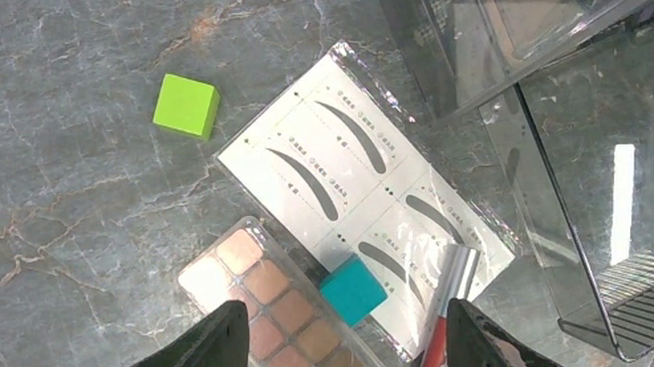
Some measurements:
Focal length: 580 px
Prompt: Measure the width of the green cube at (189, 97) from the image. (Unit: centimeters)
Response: Somewhere near 2.7cm.

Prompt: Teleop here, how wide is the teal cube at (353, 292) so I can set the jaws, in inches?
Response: Approximately 1.0in.

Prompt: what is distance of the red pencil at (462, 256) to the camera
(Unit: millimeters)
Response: It's about 313mm away.

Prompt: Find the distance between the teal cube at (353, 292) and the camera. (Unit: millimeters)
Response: That's 285mm.

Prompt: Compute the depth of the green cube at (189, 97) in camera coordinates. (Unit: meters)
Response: Somewhere near 0.274m.

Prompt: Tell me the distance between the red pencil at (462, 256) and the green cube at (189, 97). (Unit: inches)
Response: roughly 6.4in

